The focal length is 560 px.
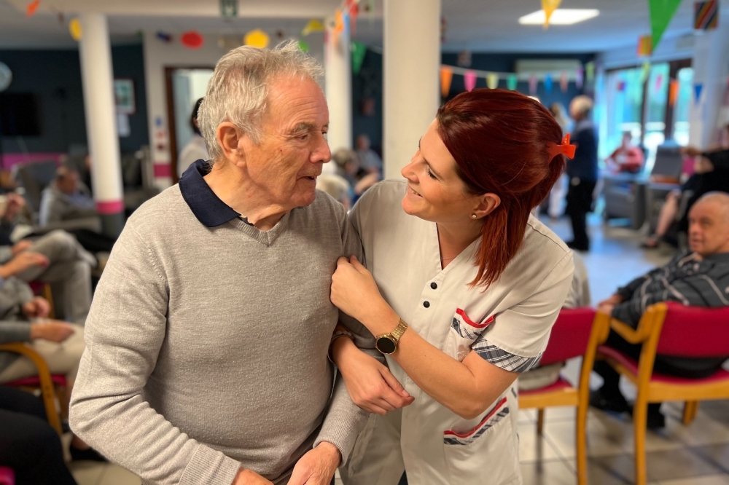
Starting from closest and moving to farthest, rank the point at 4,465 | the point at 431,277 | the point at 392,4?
the point at 431,277 < the point at 4,465 < the point at 392,4

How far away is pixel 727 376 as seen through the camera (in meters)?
2.43

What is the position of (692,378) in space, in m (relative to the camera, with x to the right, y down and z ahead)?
(1.39, 0.58, 2.37)

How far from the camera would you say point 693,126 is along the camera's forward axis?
326 inches

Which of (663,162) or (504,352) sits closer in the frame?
(504,352)

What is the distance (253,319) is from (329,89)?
603 cm

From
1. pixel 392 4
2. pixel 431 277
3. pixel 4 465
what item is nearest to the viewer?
pixel 431 277

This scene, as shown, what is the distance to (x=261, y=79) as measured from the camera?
1022 millimetres

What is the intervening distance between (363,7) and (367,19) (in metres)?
1.20

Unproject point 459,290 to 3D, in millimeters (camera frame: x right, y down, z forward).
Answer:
(206, 104, 1211)

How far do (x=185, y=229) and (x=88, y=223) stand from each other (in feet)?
15.4

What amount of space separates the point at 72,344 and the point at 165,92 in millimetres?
7607

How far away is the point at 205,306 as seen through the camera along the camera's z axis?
3.39ft

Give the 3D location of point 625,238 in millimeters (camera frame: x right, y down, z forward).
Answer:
(3531, -54, 7547)

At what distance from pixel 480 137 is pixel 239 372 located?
0.64 meters

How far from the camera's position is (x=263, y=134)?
1036 mm

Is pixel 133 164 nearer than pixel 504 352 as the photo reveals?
No

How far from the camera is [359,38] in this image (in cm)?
938

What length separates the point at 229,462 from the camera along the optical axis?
1055mm

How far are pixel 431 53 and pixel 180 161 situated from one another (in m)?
1.98

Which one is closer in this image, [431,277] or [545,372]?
[431,277]

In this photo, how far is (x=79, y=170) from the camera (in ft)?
30.5

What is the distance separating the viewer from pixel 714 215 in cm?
251
